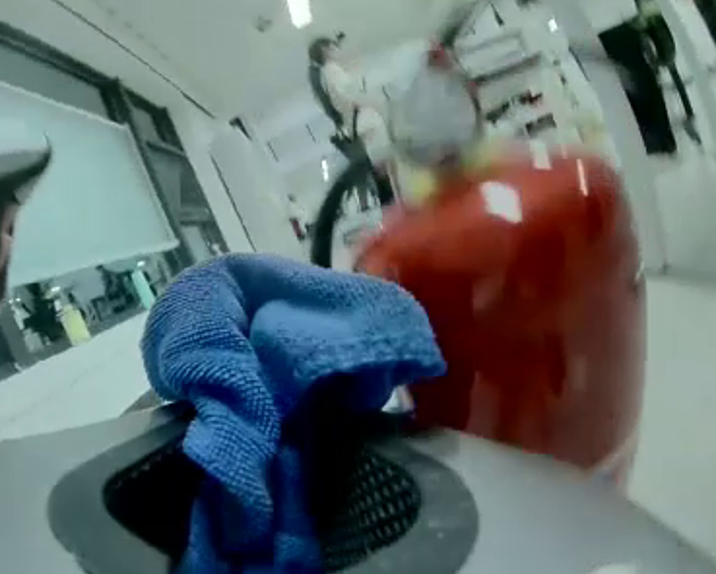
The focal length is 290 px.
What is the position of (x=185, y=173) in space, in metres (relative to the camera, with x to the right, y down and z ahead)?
(-1.832, -1.249, 2.663)

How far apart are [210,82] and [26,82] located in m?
2.501

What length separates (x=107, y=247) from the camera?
135.9 cm

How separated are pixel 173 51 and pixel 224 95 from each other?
133.0 cm

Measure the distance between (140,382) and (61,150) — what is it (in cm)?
156.2

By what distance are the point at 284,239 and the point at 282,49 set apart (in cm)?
258.5

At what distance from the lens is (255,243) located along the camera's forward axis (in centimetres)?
297.5

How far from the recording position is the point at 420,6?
3353 mm

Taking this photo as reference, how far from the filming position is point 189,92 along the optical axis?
2722 millimetres

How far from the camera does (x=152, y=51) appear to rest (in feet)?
6.151

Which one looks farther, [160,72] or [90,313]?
[160,72]

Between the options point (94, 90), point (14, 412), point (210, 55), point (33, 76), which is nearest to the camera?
point (14, 412)

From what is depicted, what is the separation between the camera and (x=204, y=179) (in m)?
2.785

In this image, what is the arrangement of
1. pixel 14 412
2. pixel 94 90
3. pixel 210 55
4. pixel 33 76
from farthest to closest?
pixel 210 55 → pixel 94 90 → pixel 33 76 → pixel 14 412

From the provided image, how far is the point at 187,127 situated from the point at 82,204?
6.548 feet

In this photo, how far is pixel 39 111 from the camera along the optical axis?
90.7 centimetres

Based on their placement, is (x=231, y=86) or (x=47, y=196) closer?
(x=47, y=196)

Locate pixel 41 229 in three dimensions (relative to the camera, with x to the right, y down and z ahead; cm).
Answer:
(-154.3, -26.3, 89.6)

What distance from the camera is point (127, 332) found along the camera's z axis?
0.976 m

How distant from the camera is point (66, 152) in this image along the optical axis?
3.690ft

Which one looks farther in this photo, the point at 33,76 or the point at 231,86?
the point at 231,86

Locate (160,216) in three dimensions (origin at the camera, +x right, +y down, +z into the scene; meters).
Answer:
(-1.630, -0.589, 2.027)

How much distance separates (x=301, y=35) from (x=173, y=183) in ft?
8.371
